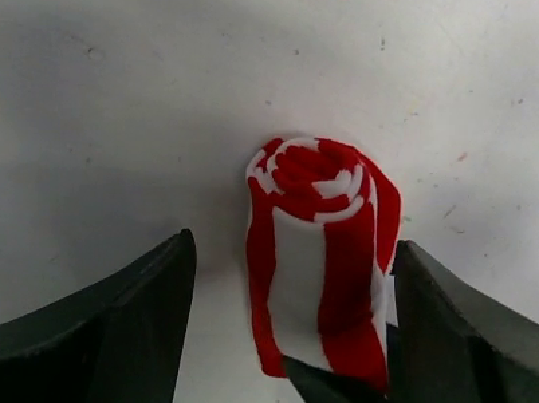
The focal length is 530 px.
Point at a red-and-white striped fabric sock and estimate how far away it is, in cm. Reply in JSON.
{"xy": [325, 220], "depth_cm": 14.3}
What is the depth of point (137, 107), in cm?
13.5
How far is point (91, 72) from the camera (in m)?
0.125
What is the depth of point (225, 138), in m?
0.154
